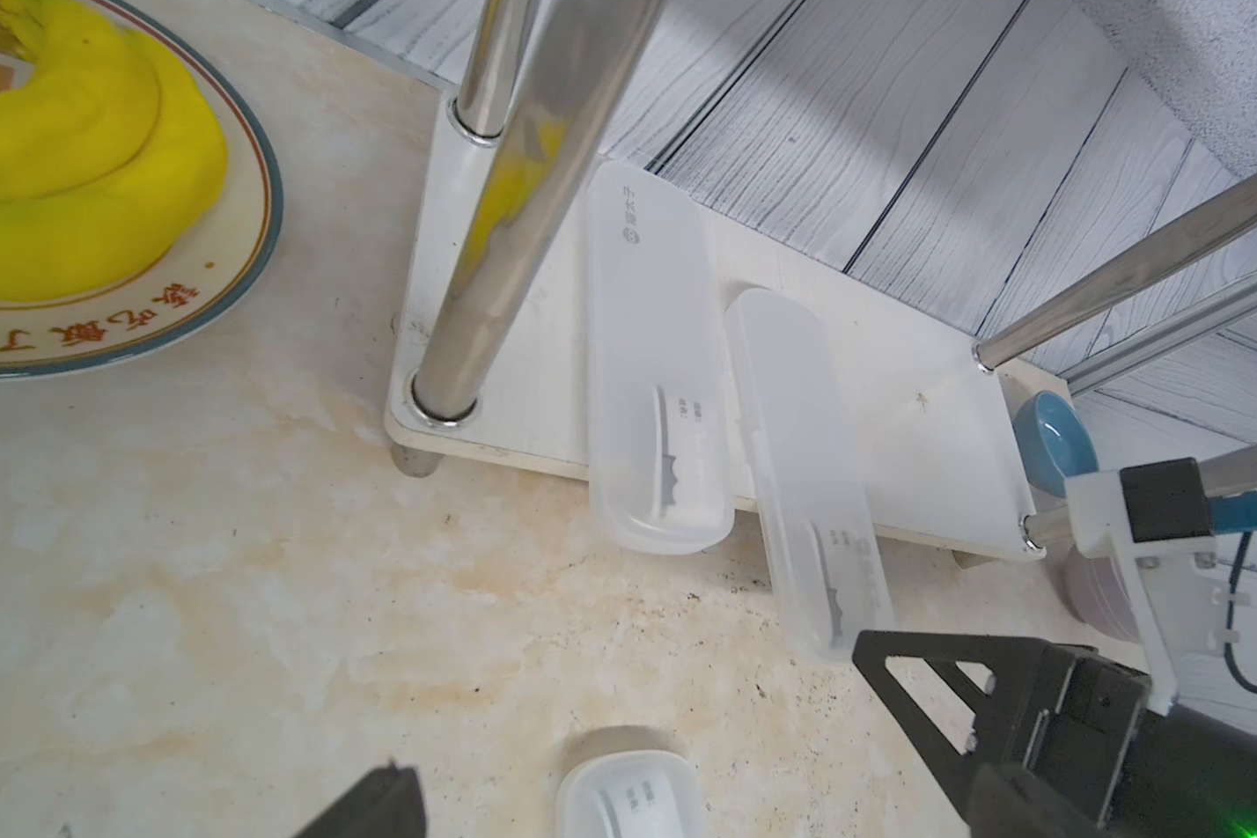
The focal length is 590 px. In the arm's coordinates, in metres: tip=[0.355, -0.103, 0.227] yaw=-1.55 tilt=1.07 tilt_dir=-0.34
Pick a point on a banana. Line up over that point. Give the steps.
Banana: pixel (52, 246)
Going straight down, the gripper lands at: (409, 789)
Offset right in the image ≈ -0.162 m
Offset up in the image ≈ 0.156 m
Image right, in the arm's axes = (cos(yaw), sin(yaw)) = (cos(-1.55), sin(-1.55)) = (0.021, -1.000)
Image up, in the arm's axes = (-sin(yaw), cos(yaw)) = (1.000, 0.021)
Move = offset right × image right + offset up × image up = -0.162 × (0.021, -1.000) + 0.156 × (1.000, 0.021) = (0.153, 0.165) m
New position = tip + move = (0.355, -0.103) + (0.153, 0.165) = (0.508, 0.062) m
Length of the move = √(0.153² + 0.165²) = 0.225 m
Lined up before the move (within 0.02 m)? 0.225 ≥ 0.02, so no
